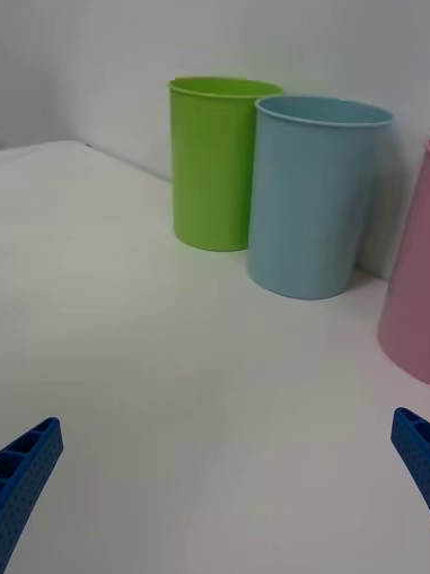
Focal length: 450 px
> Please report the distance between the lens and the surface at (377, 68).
Around 53.8 cm
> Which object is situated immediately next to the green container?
The light blue container is situated immediately next to the green container.
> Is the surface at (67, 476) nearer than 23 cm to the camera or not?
No
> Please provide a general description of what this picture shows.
The picture shows a green, a light blue and a partly visible pink cylindrical container on a white surface near a pale wall, with blue gripper fingers at the lower edges.
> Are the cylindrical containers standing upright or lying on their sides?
The cylindrical containers are standing upright.
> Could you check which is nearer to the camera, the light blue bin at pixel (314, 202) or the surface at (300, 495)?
The surface at (300, 495)
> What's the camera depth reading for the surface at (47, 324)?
Around 51.4 cm
